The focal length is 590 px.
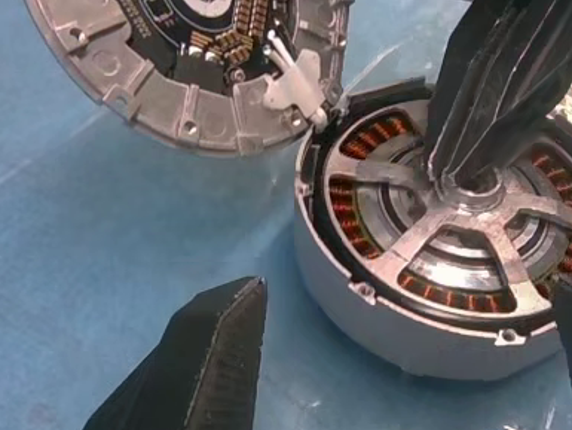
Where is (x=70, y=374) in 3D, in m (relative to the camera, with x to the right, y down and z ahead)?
(-0.055, 0.041, 0.154)

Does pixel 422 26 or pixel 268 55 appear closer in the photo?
pixel 268 55

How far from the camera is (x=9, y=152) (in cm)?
20.7

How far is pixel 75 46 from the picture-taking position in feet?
0.441

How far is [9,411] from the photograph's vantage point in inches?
5.81

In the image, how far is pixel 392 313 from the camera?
0.130 metres

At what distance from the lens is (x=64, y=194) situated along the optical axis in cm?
19.5

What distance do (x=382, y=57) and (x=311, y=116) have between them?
0.309ft

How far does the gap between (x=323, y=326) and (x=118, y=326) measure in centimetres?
5.6

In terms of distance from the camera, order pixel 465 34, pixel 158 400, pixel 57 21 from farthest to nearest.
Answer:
pixel 465 34, pixel 57 21, pixel 158 400

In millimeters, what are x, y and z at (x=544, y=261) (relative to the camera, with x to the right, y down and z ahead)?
(67, 12, 144)

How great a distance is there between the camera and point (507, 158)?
0.154m

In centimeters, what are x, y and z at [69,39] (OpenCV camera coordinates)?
(-4.7, -3.8, 13.4)

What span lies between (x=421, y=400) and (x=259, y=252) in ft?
0.213

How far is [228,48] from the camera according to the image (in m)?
0.162

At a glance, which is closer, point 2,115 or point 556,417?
point 556,417

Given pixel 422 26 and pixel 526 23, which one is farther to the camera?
pixel 422 26

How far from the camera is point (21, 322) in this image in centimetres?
16.4

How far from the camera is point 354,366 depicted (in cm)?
15.5

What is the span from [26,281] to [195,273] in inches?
1.87

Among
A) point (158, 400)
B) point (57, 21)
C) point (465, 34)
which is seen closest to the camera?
point (158, 400)

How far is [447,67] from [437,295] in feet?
0.201

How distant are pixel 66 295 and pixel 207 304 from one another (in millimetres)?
95
